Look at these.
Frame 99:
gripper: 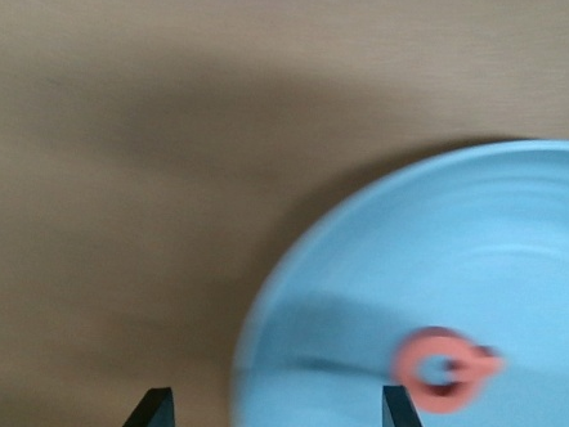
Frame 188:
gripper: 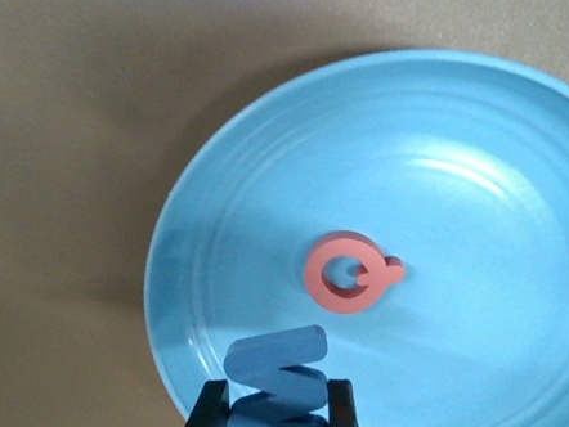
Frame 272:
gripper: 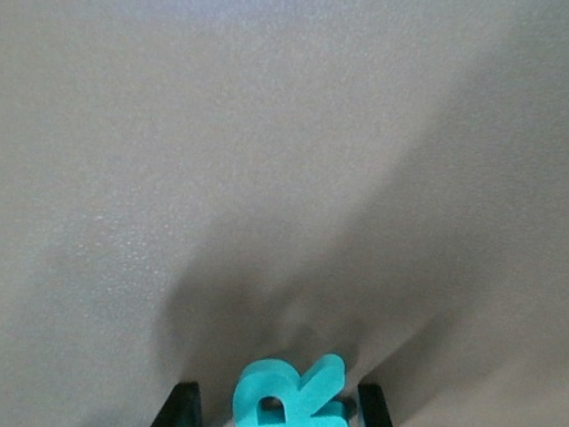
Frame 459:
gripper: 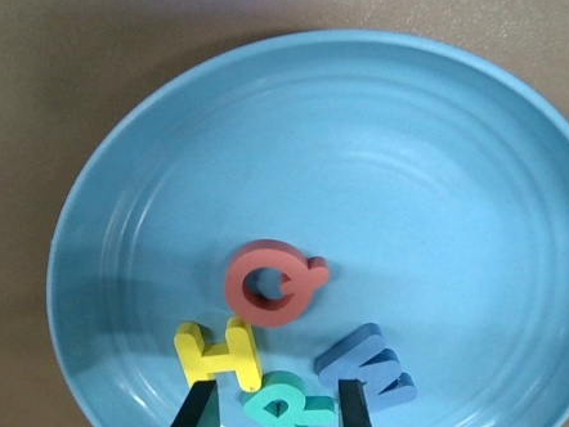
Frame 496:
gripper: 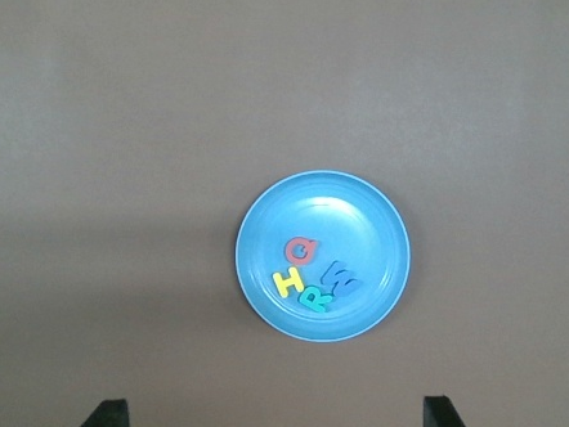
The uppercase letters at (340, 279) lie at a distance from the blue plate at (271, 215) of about 111mm.
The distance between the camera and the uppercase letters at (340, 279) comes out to 580mm.
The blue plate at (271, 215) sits 579mm from the camera.
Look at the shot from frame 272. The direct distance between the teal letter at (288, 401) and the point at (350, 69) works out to 98mm.
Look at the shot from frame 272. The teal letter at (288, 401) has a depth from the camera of 148mm.
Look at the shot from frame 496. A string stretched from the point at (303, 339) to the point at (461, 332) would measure 189mm.
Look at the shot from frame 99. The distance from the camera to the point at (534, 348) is 179mm.
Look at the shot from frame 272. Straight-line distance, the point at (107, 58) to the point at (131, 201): 40mm.
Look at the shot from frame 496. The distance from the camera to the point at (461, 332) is 580mm.
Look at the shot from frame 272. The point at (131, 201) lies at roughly 146mm from the camera.
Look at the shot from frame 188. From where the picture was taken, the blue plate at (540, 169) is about 175mm away.
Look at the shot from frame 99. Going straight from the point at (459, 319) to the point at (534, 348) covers 31mm.
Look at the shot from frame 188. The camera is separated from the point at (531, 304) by 194mm.
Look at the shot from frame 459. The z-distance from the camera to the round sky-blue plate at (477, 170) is 169mm.
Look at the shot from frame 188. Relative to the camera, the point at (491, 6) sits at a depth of 164mm.
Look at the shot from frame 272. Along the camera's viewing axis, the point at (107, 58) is 138mm out.
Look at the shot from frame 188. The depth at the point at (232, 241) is 195mm.
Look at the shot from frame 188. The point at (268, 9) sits 171mm from the camera.
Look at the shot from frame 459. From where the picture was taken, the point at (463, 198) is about 174mm away.
